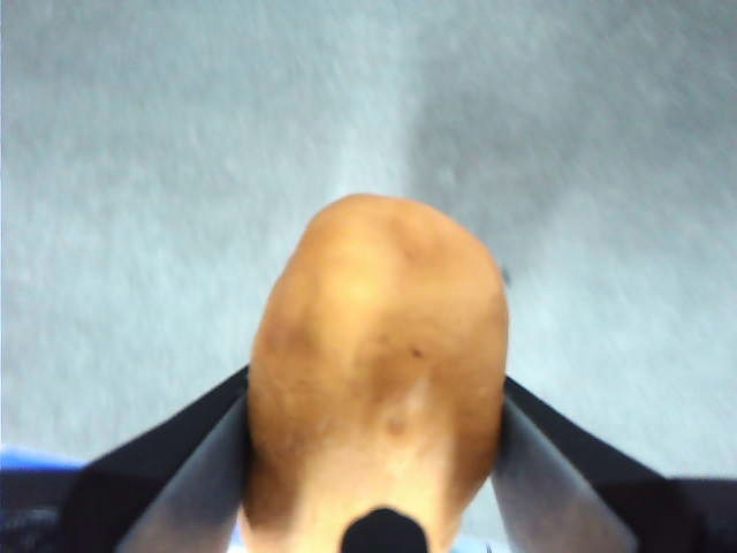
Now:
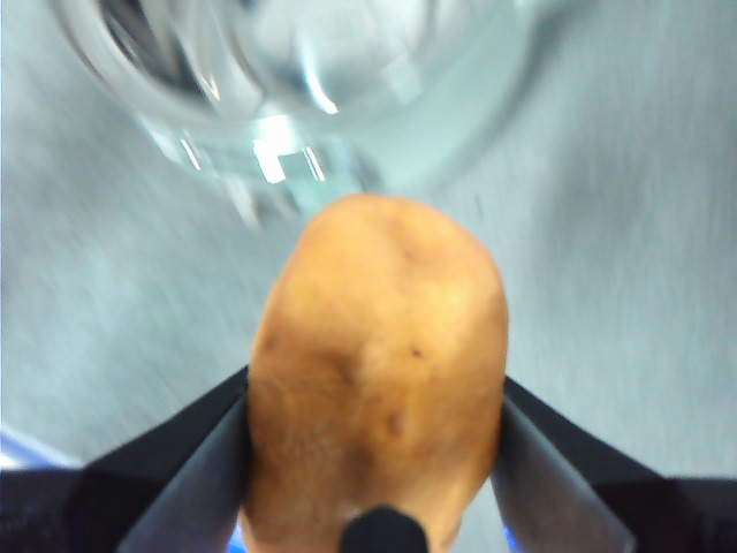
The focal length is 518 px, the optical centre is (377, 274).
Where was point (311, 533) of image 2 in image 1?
moved
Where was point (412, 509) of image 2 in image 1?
moved
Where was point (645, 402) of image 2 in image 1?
[563, 183]
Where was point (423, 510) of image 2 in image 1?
moved
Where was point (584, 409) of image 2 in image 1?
[479, 209]
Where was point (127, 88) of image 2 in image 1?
out of view
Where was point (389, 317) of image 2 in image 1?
moved
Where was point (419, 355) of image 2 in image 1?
moved
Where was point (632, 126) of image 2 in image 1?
out of view
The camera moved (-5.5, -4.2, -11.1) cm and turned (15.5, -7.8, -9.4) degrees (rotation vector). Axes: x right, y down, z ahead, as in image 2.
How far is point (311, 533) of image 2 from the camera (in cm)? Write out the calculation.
In image 1: it moved, so can't triangulate
Depth by eye ≈ 9.2 cm
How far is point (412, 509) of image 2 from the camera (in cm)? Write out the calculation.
In image 1: it moved, so can't triangulate
Depth by eye ≈ 8.8 cm
